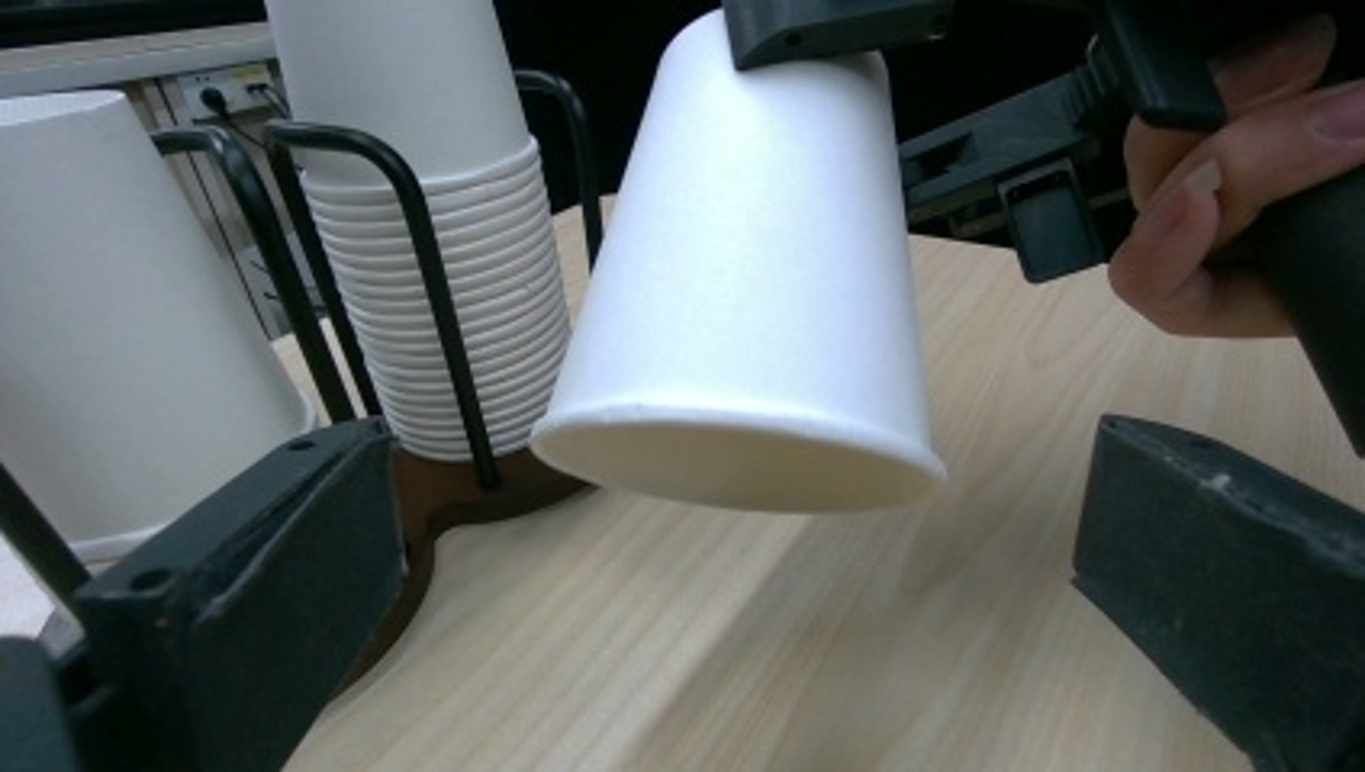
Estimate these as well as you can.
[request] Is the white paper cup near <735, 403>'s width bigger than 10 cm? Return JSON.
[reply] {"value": false}
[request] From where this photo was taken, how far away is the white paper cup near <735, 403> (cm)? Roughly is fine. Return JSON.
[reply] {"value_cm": 10}
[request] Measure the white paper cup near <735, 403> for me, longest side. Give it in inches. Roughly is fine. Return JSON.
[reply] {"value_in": 4}
